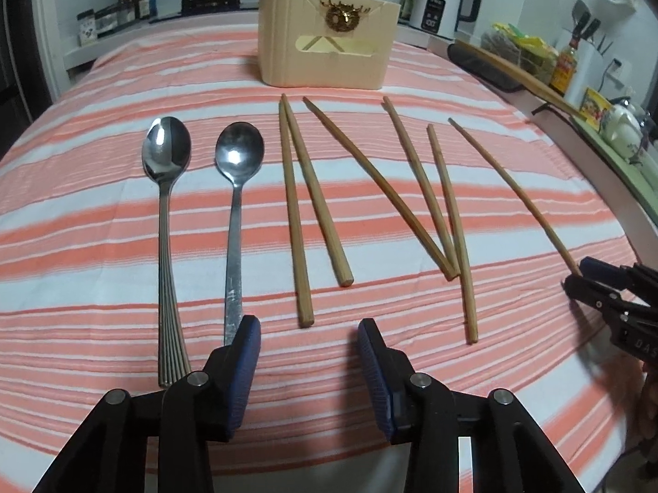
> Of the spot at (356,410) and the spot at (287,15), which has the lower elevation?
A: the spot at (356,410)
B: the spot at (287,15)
A: the spot at (356,410)
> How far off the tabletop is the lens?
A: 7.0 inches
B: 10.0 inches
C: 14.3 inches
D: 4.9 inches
D: 4.9 inches
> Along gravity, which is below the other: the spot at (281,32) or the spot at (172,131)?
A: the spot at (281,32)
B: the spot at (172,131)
B: the spot at (172,131)
